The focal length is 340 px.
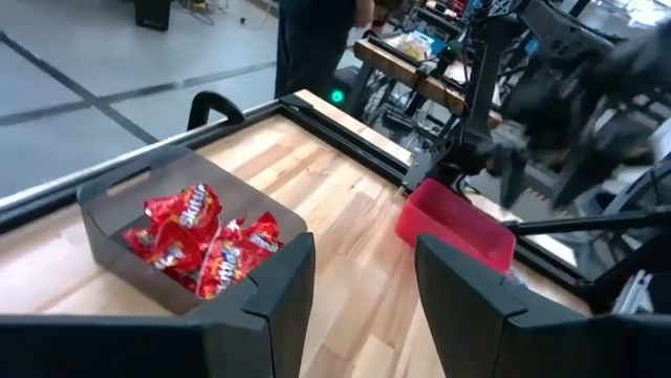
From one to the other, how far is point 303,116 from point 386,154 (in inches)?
7.90

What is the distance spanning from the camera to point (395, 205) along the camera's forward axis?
0.647 m

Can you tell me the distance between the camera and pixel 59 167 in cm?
144.7

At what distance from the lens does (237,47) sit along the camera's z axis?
3.309m

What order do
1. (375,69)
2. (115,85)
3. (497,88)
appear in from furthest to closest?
(115,85) → (375,69) → (497,88)

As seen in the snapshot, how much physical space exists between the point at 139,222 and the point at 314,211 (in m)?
0.242

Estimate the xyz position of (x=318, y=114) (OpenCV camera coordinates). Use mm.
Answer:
(-44, -173, 766)

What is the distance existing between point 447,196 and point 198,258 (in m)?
0.461

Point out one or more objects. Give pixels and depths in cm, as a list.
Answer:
- red candy (200,247): 33.5 cm

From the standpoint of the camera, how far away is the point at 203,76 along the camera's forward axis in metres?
2.611

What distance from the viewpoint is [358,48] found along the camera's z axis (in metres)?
1.660

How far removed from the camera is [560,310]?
63mm

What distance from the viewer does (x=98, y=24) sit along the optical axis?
101.19 inches

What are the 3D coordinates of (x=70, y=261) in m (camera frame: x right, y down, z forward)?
(-0.264, 0.069, 0.333)

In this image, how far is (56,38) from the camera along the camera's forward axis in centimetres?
220.7

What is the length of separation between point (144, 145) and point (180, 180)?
160.0 cm

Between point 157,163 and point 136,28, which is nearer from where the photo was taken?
point 157,163

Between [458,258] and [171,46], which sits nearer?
[458,258]
